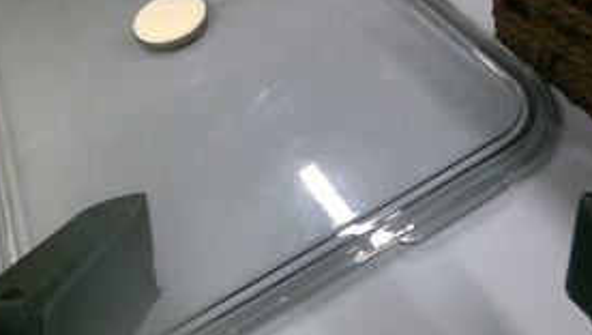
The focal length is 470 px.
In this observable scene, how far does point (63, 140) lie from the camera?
0.645 ft

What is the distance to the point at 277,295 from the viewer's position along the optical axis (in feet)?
0.462

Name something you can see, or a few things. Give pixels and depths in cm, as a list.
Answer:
- small round cream disc (170, 18): 22.0 cm

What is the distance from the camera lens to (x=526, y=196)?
143 millimetres

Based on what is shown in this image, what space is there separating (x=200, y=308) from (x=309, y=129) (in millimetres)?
74

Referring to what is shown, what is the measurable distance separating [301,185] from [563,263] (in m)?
0.084

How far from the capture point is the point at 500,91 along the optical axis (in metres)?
0.166

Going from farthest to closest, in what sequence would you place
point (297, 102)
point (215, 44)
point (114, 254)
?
1. point (215, 44)
2. point (297, 102)
3. point (114, 254)

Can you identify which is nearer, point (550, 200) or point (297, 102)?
point (550, 200)

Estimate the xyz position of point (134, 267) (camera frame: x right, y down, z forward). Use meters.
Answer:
(-0.029, 0.018, 0.084)

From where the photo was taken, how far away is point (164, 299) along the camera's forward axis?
14.8 cm

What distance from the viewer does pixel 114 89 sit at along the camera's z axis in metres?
0.208

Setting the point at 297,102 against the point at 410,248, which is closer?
the point at 410,248

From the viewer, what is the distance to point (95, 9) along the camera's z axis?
24.4cm

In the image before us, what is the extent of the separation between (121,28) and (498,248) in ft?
0.643

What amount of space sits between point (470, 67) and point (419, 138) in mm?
38

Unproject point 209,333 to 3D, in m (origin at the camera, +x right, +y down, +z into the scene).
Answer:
(-0.026, 0.050, 0.139)

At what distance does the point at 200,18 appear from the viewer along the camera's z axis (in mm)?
216
